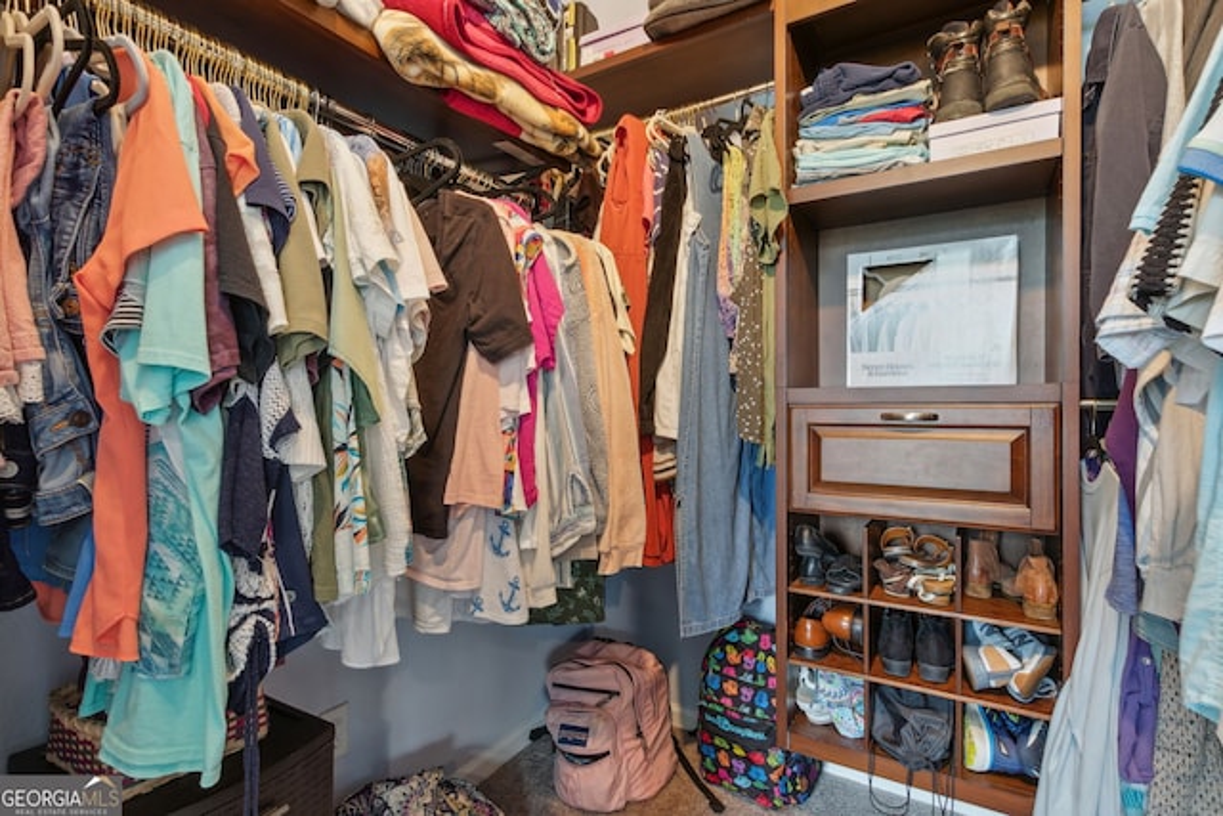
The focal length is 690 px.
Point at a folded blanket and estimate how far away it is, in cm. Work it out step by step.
Position in the image: (478, 85)
Edges: (373, 25), (599, 155)
Size in the image = sqrt((599 - 373)**2 + (155 - 25)**2) = 261 px
Physical size ~ 54.6 cm
Depth = focal length * physical size / size in the image = 690 * 54.6 / 261 = 144.3 cm
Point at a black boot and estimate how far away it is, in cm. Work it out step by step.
Position in the image: (956, 69)
Edges: (956, 21), (956, 117)
Size in the image = 117 - 21 = 96 px
Physical size ~ 19.7 cm
Depth = focal length * physical size / size in the image = 690 * 19.7 / 96 = 141.6 cm
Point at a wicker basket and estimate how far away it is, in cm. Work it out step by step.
Position in the image: (88, 730)
Edges: (46, 742), (266, 734)
Size in the image = sqrt((266 - 46)**2 + (742 - 734)**2) = 220 px
Physical size ~ 35.5 cm
Depth = focal length * physical size / size in the image = 690 * 35.5 / 220 = 111.3 cm
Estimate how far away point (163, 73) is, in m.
0.952
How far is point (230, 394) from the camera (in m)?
0.961
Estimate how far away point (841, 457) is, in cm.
148.6
